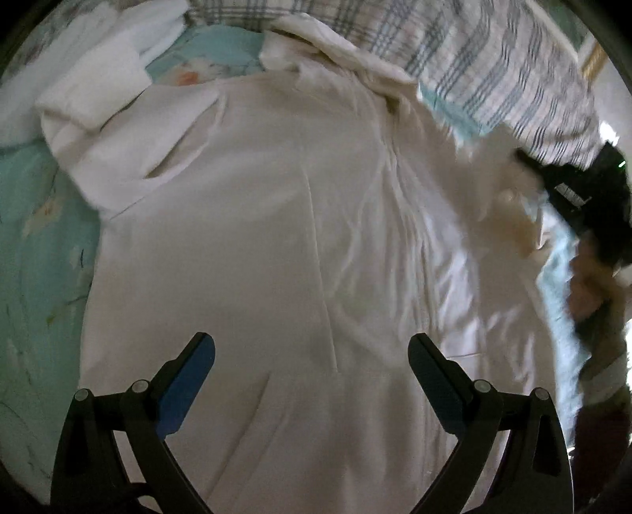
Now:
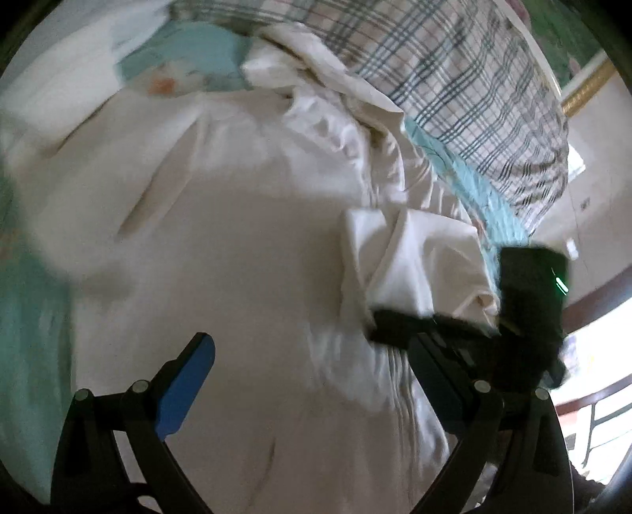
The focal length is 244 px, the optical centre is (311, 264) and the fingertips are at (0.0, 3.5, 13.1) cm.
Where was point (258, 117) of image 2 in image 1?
[272, 93]
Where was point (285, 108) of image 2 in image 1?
[294, 81]
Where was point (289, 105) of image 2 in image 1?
[297, 77]
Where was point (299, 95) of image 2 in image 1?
[304, 66]
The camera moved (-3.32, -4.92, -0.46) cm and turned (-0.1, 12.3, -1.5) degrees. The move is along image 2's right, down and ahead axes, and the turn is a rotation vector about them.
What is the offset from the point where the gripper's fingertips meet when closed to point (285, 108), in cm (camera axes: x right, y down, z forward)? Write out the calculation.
In image 1: (294, 81)
Lens distortion: large, but it has little effect on this depth
With the camera's turn undone = (294, 81) rotated by (0.1, -12.3, 1.5) degrees = (245, 72)
Shift in x = 245 - 285 = -40 px
Pixels from centre = 245 - 311 = -66 px
Depth = (focal length * move right - pixels from centre * move ahead) / shift = (244 * (-3.32) - (-66) * (-0.46)) / (-40) = (-810.08 - 30.36) / (-40) = -840.44 / (-40) = 21.0 cm
Right of the camera ~ -2.7 cm
Down from the camera ~ -15.9 cm
From the fingertips = (right, down, depth) - fingertips = (-2.7, -15.9, 21.0) - (0.0, 3.5, 13.1) = (-2.7, -19.4, 7.9) cm
Between the fingers? no
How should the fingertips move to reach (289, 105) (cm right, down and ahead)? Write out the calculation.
In image 1: (297, 77)
Lens distortion: large, but it has little effect on this depth
With the camera's turn undone = (297, 77) rotated by (0.1, -12.3, 1.5) degrees = (248, 69)
Shift in x = 248 - 289 = -41 px
Pixels from centre = 248 - 311 = -63 px
Depth = (focal length * move right - pixels from centre * move ahead) / shift = (244 * (-3.32) - (-63) * (-0.46)) / (-41) = (-810.08 - 28.98) / (-41) = -839.06 / (-41) = 20.5 cm
Right of the camera ~ -2.2 cm
Down from the camera ~ -15.8 cm
From the fingertips = (right, down, depth) - fingertips = (-2.2, -15.8, 20.5) - (0.0, 3.5, 13.1) = (-2.2, -19.3, 7.4) cm
Between the fingers? no
